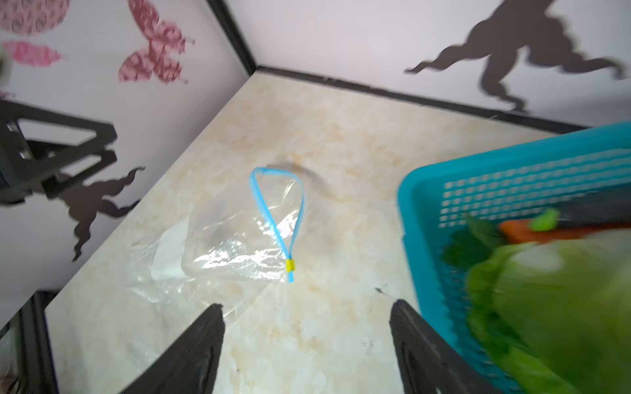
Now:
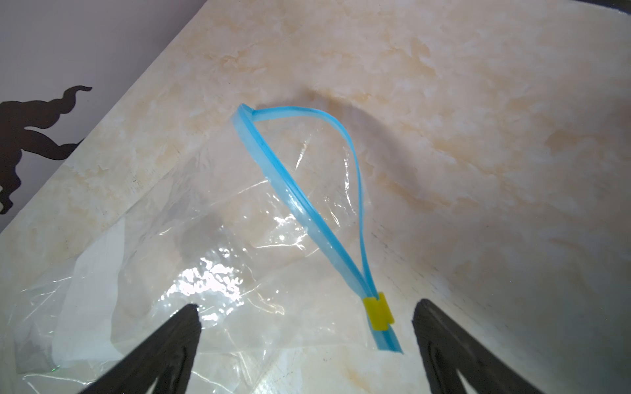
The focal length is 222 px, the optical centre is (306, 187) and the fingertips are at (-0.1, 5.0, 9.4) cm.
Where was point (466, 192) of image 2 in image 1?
[360, 191]
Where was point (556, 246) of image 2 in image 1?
[396, 207]
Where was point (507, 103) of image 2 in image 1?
[375, 148]
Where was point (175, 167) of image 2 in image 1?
[207, 204]
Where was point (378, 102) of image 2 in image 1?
[318, 155]
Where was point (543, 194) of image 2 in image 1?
[391, 186]
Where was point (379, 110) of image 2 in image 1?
[319, 159]
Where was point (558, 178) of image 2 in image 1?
[396, 178]
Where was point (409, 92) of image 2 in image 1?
[333, 148]
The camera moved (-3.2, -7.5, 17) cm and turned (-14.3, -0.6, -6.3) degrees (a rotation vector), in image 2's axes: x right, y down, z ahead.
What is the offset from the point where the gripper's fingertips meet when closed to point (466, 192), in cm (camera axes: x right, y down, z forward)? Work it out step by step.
Same point in image 1: (360, 191)
Lens distortion: small
With the camera's turn undone = (360, 191) rotated by (14.3, 0.6, 6.3) degrees = (366, 141)
Parallax in x = 366 - 466 = -100 px
Pixels from centre = 366 - 306 = 60 px
Depth = (focal length * move right - pixels from centre * move ahead) / parallax = (222 * (-3.2) - 60 * 17) / (-100) = (-710.4 - 1020) / (-100) = -1730.4 / (-100) = 17.3 cm
Right of the camera = (x - centre x) * depth / focal length = (466 - 306) * 17.3 / 222 = 12.5 cm
Down from the camera = (y - centre y) * depth / focal length = (192 - 187) * 17.3 / 222 = 0.4 cm
Offset = (right, down, depth) - fingertips = (12.5, 0.4, 17.3) - (-0.1, 5.0, 9.4) = (12.6, -4.6, 7.9) cm
Between the fingers? no
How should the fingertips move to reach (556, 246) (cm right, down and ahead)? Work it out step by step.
Same point in image 1: (396, 207)
Lens distortion: small
With the camera's turn undone = (396, 207) rotated by (14.3, 0.6, 6.3) degrees = (399, 161)
Parallax in x = 399 - 556 = -157 px
Pixels from centre = 399 - 306 = 93 px
Depth = (focal length * move right - pixels from centre * move ahead) / parallax = (222 * (-3.2) - 93 * 17) / (-157) = (-710.4 - 1581) / (-157) = -2291.4 / (-157) = 14.6 cm
Right of the camera ≈ 16.5 cm
Down from the camera ≈ 3.7 cm
Offset = (right, down, depth) - fingertips = (16.5, 3.7, 14.6) - (-0.1, 5.0, 9.4) = (16.6, -1.3, 5.2) cm
Between the fingers? no
